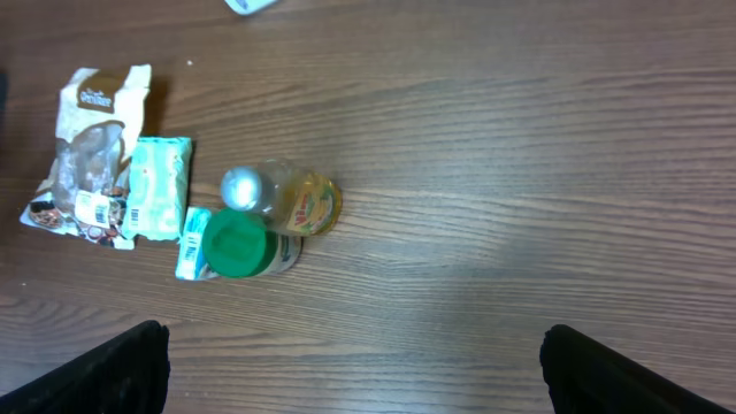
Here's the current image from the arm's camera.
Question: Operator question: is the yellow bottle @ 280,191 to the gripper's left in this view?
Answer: Yes.

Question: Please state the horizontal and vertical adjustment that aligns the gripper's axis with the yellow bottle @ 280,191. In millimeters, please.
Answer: 64 mm left, 35 mm down.

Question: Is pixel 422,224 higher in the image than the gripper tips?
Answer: Yes.

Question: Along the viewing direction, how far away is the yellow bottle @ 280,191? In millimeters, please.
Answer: ~278 mm.

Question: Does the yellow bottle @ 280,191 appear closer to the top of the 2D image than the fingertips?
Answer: Yes.

